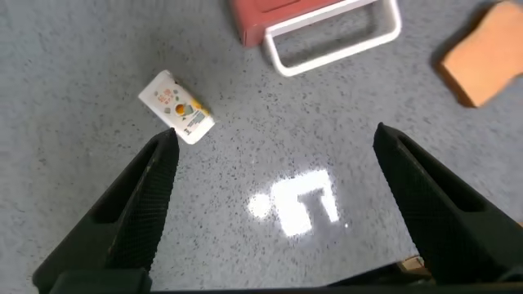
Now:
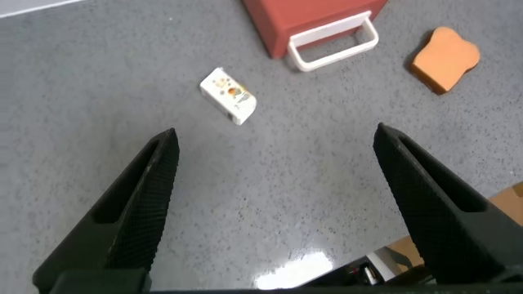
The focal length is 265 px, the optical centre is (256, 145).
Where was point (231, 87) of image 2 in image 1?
[180, 103]
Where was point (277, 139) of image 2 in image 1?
[243, 159]
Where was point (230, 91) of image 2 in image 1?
[178, 108]
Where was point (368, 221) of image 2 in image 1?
[336, 254]
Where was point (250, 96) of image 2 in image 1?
[205, 117]
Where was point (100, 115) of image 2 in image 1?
[21, 121]
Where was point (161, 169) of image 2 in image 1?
on the gripper
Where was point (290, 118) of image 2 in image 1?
[262, 132]
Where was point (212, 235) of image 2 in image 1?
[165, 262]
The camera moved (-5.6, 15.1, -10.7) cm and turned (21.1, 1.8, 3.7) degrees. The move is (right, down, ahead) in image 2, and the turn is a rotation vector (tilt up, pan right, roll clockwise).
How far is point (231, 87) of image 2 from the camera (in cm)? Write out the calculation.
Match in image 1: (180, 103)
Lens distortion: small
Without the rotation = (180, 103) rotated by (-21.1, -1.8, -3.7) degrees = (170, 207)
Shift in y = 207 − 87 = 120 px
Pixels from centre = 207 − 145 = 62 px
Depth = (focal length × move down − pixels from centre × move ahead) ÷ shift = (265 × 15.1 − 62 × (-10.7)) ÷ 120 = (4001.5 − (-663.4)) ÷ 120 = 4664.9 ÷ 120 = 38.9 cm
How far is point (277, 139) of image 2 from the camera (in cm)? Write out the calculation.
Match in image 1: (243, 159)
Lens distortion: small
Without the rotation = (243, 159) rotated by (-21.1, -1.8, -3.7) degrees = (237, 265)
Shift in y = 265 − 139 = 126 px
Pixels from centre = 265 − 145 = 120 px
Depth = (focal length × move down − pixels from centre × move ahead) ÷ shift = (265 × 15.1 − 120 × (-10.7)) ÷ 126 = (4001.5 − (-1284)) ÷ 126 = 5285.5 ÷ 126 = 41.9 cm
